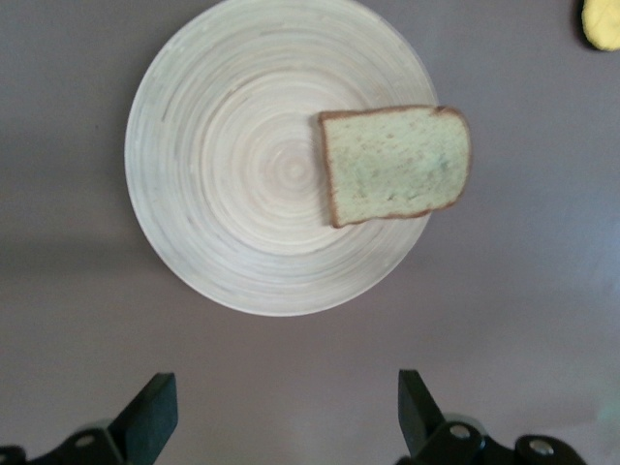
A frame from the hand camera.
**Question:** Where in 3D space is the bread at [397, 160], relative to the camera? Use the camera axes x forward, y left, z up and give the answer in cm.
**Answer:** [36.8, -8.3, 7.5]

